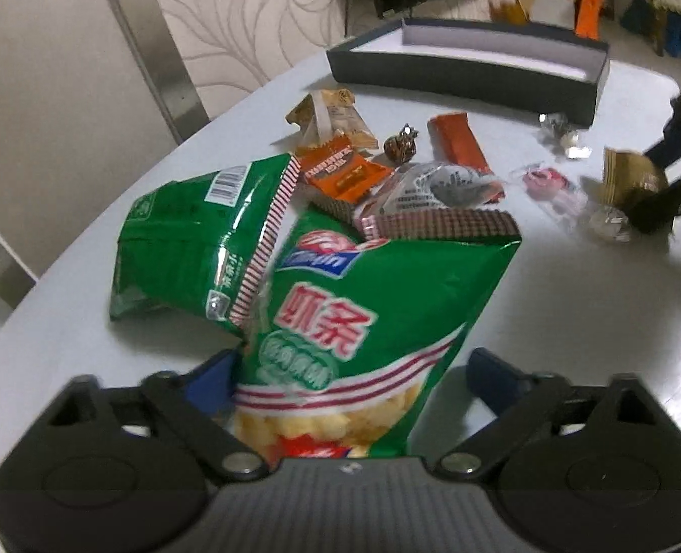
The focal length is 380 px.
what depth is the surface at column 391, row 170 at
Somewhere near 22.6 centimeters.
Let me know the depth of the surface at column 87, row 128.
34.5 centimeters or so.
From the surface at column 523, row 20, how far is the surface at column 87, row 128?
It comes to 164.8 centimeters.
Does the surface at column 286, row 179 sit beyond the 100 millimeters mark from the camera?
yep
